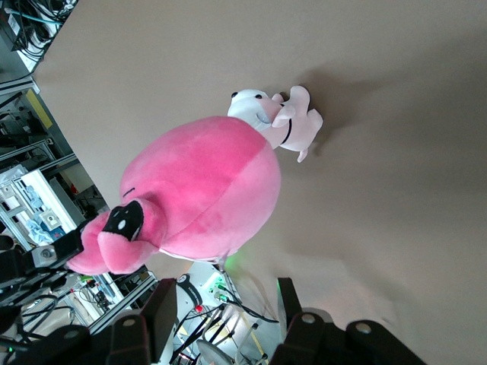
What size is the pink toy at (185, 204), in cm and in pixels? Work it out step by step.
True size: about 20.0 cm
Endpoints: (112, 272), (261, 135)
Size in pixels = sqrt((261 - 112)^2 + (272 - 135)^2) = 202 px
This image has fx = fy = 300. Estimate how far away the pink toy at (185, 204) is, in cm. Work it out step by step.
Distance = focal length * true size / size in pixels = 300 * 20.0 / 202 = 29.7 cm
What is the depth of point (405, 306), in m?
0.675
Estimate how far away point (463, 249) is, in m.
0.528
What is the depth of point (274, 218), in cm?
80.7
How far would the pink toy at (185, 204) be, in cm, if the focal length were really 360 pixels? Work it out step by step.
Distance = focal length * true size / size in pixels = 360 * 20.0 / 202 = 35.6 cm
